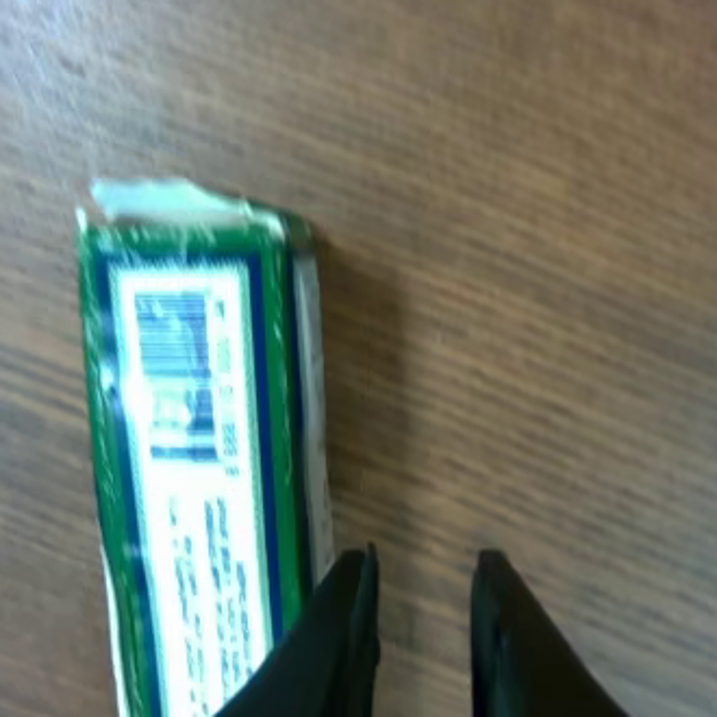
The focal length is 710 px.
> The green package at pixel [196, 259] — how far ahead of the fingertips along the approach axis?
12 millimetres
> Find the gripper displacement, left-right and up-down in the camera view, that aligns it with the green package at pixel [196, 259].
Left: 29 millimetres / up: 42 millimetres
